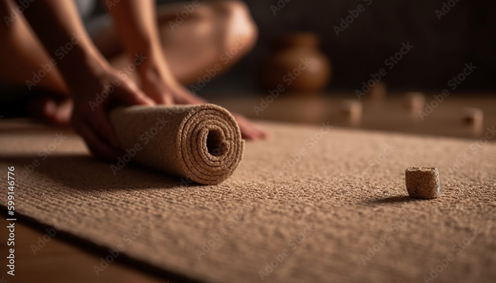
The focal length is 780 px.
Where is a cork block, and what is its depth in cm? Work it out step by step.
Location: (422, 182)
Opposite edges: (404, 173), (440, 191)
Span in the image = sqrt((440 - 404)^2 + (191 - 173)^2) = 40 px
Physical span ≈ 4.9 cm
Depth = focal length * physical span / span in the image = 780 * 4.9 / 40 = 95.6 cm
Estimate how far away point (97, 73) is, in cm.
120.7
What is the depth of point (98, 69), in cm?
121.2
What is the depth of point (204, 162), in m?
1.033
